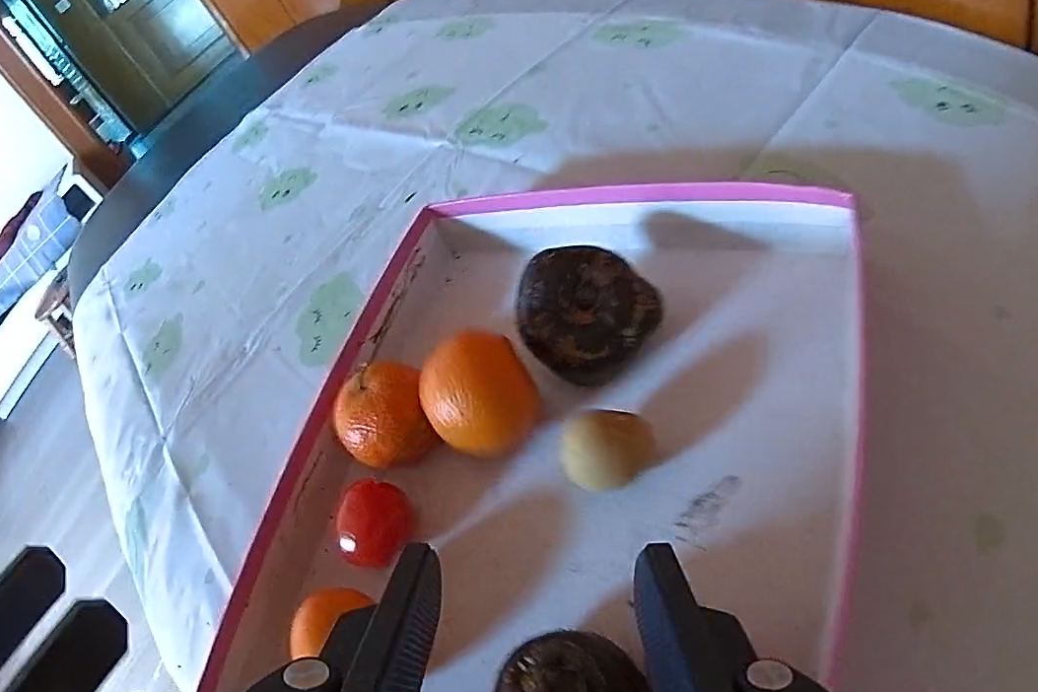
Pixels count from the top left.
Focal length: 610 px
Operator: Turn this picture upside down. Is the dark fruit near (588, 313) then on the left or right of the stemmed mandarin near (383, 414)?
Robot: Left.
Operator: Is pulling the dark fruit near (588, 313) to the left in the photo a way to move it away from the stemmed mandarin near (383, 414)?
Robot: No.
